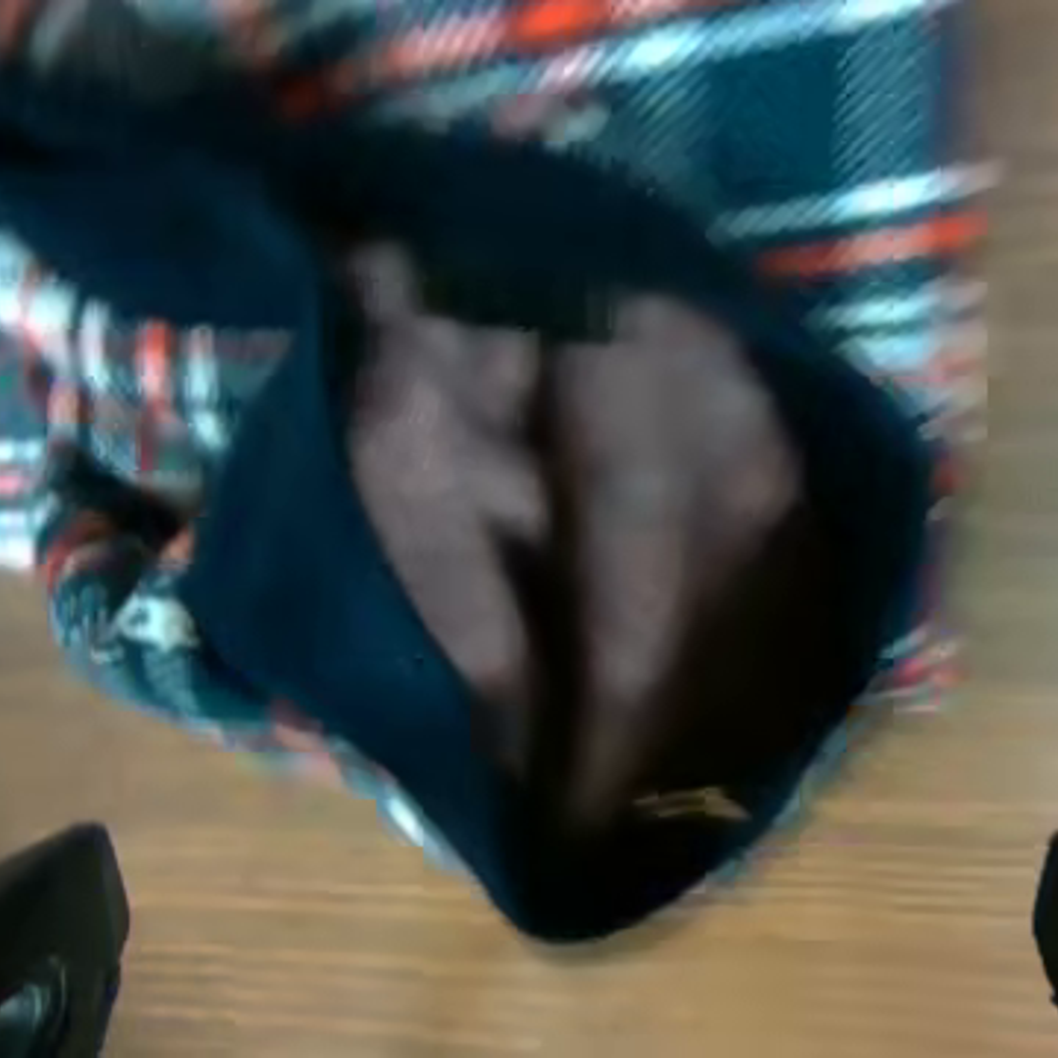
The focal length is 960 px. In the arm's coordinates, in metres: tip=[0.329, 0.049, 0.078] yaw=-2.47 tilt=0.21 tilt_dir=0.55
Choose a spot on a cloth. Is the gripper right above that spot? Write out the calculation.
Cloth: at (551, 559)
Spot straight below the gripper: (700, 543)
Gap right in the image ~ -0.027 m
Gap up in the image ~ -0.005 m
Image right, in the arm's axes = (cos(yaw), sin(yaw)) = (cos(-2.47), sin(-2.47)) = (-0.783, -0.622)
Image up, in the arm's axes = (-sin(yaw), cos(yaw)) = (0.622, -0.783)
Move = gap right * image right + gap up * image up = -0.027 * (-0.783, -0.622) + (-0.005) * (0.622, -0.783) = (0.018, 0.021) m
New position = tip + move = (0.329, 0.049) + (0.018, 0.021) = (0.347, 0.070) m
Length of the move = sqrt(0.018**2 + 0.021**2) = 0.028 m
Lined up (within 0.02 m)? 0.028 >= 0.02, so no
